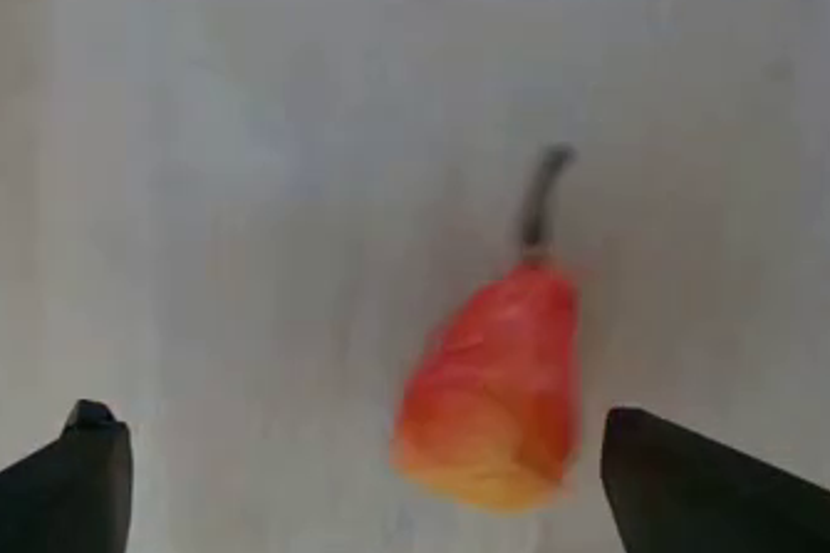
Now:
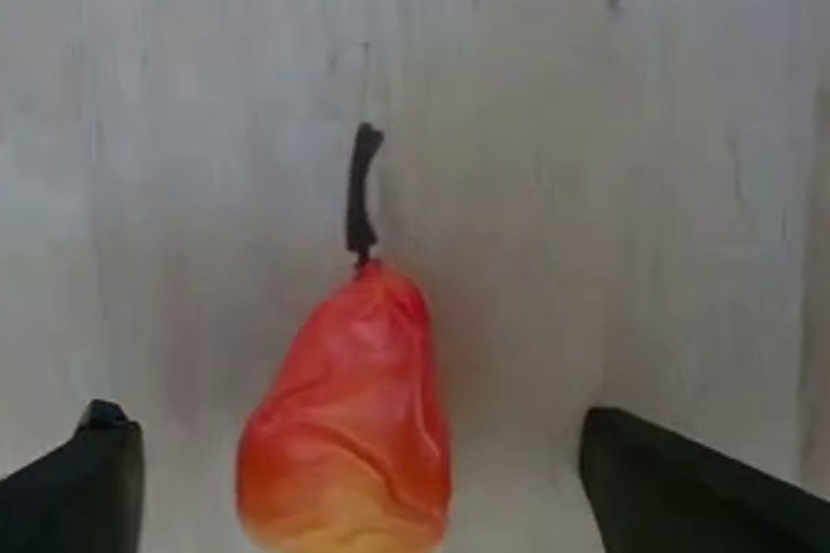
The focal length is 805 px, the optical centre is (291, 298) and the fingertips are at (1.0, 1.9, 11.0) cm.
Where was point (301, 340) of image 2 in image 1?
[465, 314]
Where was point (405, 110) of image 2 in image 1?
[588, 132]
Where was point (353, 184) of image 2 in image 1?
[532, 188]
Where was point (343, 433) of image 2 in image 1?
[489, 392]
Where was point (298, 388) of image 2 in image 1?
[458, 351]
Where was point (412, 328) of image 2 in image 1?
[567, 313]
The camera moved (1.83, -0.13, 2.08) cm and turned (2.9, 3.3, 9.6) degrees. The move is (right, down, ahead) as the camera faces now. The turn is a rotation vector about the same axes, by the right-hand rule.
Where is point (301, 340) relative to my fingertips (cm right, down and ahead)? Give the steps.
Match in image 1: (465, 314)
Lens distortion: small
With the camera's turn undone = (465, 314) rotated by (-2.9, -3.3, -9.6) degrees = (421, 329)
Parallax in x = 421 - 301 = 120 px
Pixels from centre = 421 - 291 = 130 px
Depth = (focal length * move right - pixels from centre * move ahead) / parallax = (805 * 1.83 - 130 * 2.08) / 120 = (1473.15 - 270.4) / 120 = 1202.75 / 120 = 10.0 cm
Right of the camera = (x - centre x) * depth / focal length = (301 - 291) * 10.0 / 805 = 0.1 cm
Down from the camera = (y - centre y) * depth / focal length = (340 - 298) * 10.0 / 805 = 0.5 cm
Offset = (right, down, depth) - fingertips = (0.1, 0.5, 10.0) - (1.0, 1.9, 11.0) = (-0.9, -1.4, -1.0) cm
Between the fingers? maybe
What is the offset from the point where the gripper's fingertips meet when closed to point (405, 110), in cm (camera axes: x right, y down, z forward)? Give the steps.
Match in image 1: (588, 132)
Lens distortion: small
With the camera's turn undone = (588, 132) rotated by (-2.9, -3.3, -9.6) degrees = (506, 135)
Parallax in x = 506 - 405 = 101 px
Pixels from centre = 506 - 291 = 215 px
Depth = (focal length * move right - pixels from centre * move ahead) / parallax = (805 * 1.83 - 215 * 2.08) / 101 = (1473.15 - 447.2) / 101 = 1025.95 / 101 = 10.2 cm
Right of the camera = (x - centre x) * depth / focal length = (405 - 291) * 10.2 / 805 = 1.4 cm
Down from the camera = (y - centre y) * depth / focal length = (110 - 298) * 10.2 / 805 = -2.4 cm
Offset = (right, down, depth) - fingertips = (1.4, -2.4, 10.2) - (1.0, 1.9, 11.0) = (0.4, -4.3, -0.8) cm
Between the fingers? no
